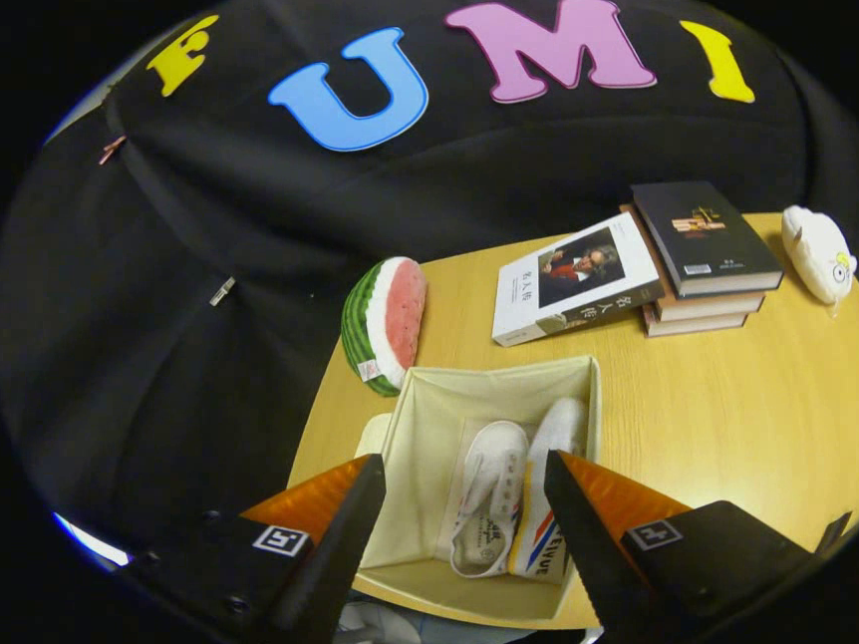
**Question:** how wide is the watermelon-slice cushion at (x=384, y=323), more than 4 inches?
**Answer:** Yes

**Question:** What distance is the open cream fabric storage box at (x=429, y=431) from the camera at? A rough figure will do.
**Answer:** Close to 39 centimeters.

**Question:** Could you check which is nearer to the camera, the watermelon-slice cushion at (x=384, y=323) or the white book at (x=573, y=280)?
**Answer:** That's the white book.

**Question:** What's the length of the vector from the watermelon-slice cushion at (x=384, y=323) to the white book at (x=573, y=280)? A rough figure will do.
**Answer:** About 31 centimeters, straight-line.

